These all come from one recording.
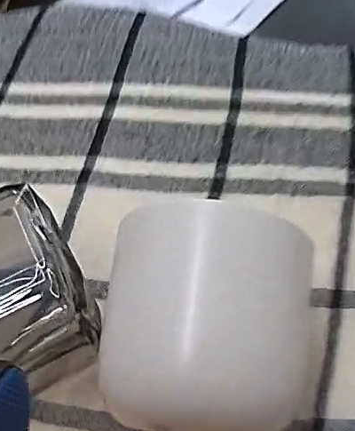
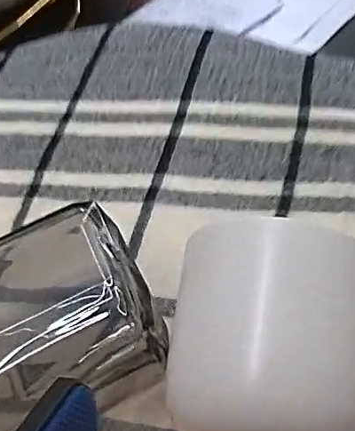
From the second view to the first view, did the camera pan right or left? Right.
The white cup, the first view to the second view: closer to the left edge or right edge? Right edge.
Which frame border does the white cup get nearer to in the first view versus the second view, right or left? Left.
